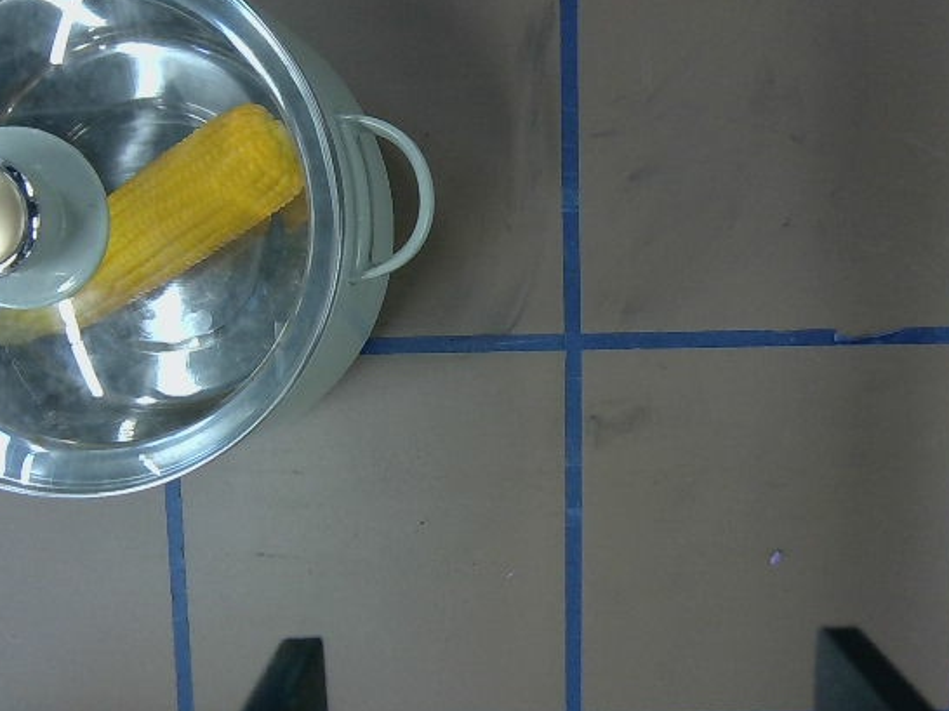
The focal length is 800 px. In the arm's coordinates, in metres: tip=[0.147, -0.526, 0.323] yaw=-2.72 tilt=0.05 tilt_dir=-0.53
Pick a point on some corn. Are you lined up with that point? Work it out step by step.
Corn: pixel (232, 174)
Where the gripper would land: (543, 422)
Offset right in the image ≈ -0.144 m
Offset up in the image ≈ 0.133 m
Image right, in the arm's axes = (cos(yaw), sin(yaw)) = (cos(-2.72), sin(-2.72)) = (-0.912, -0.409)
Image up, in the arm's axes = (-sin(yaw), cos(yaw)) = (0.409, -0.912)
Move = offset right · image right + offset up · image up = -0.144 · (-0.912, -0.409) + 0.133 · (0.409, -0.912) = (0.186, -0.062) m
Goal = tip + move = (0.147, -0.526) + (0.186, -0.062) = (0.333, -0.588) m
Distance to move = √(0.186² + (-0.062)²) = 0.196 m
Lined up (within 0.02 m)? 0.196 ≥ 0.02, so no
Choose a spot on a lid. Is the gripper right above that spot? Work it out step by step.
Lid: pixel (92, 49)
Where the gripper would land: (543, 422)
Offset right in the image ≈ -0.221 m
Offset up in the image ≈ 0.200 m
Image right, in the arm's axes = (cos(yaw), sin(yaw)) = (cos(-2.72), sin(-2.72)) = (-0.912, -0.409)
Image up, in the arm's axes = (-sin(yaw), cos(yaw)) = (0.409, -0.912)
Move = offset right · image right + offset up · image up = -0.221 · (-0.912, -0.409) + 0.200 · (0.409, -0.912) = (0.283, -0.092) m
Goal = tip + move = (0.147, -0.526) + (0.283, -0.092) = (0.430, -0.618) m
Distance to move = √(0.283² + (-0.092)²) = 0.298 m
Lined up (within 0.02 m)? 0.298 ≥ 0.02, so no
